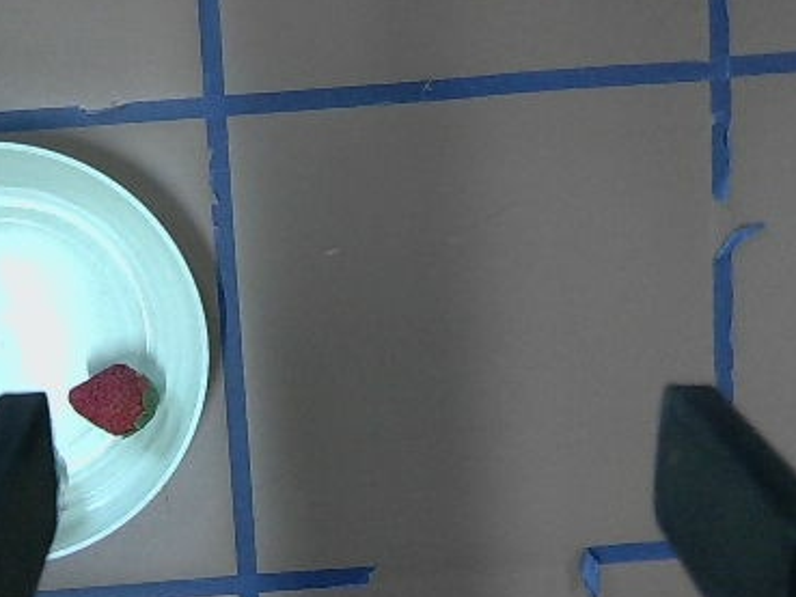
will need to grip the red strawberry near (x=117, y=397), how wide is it 3.3 cm
